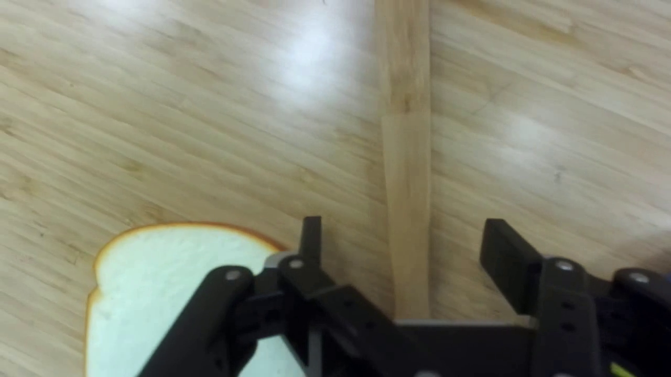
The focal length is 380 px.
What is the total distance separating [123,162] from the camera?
0.192 m

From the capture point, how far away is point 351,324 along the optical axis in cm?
8.6

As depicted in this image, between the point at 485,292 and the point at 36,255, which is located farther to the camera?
the point at 36,255

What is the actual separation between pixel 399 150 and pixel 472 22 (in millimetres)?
64

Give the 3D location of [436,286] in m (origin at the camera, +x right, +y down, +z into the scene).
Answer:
(0.047, 0.045, 0.179)

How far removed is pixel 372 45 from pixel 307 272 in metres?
0.111

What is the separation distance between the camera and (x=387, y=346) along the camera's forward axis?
0.078 m

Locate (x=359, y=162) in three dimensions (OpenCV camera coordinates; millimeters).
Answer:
(11, -13, 179)

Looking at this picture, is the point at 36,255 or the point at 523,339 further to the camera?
the point at 36,255

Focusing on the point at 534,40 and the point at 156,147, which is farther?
the point at 156,147

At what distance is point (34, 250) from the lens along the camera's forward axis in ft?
0.657

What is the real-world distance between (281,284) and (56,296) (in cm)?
15.7

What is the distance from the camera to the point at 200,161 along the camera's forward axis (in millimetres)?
187

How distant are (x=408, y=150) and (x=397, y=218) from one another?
3.1cm

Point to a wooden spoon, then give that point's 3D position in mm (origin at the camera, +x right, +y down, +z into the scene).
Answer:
(406, 173), at (32, -8, 174)

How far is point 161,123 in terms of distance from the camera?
7.42 inches

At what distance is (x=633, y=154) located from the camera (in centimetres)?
16.6

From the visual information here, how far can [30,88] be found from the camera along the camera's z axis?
195 mm
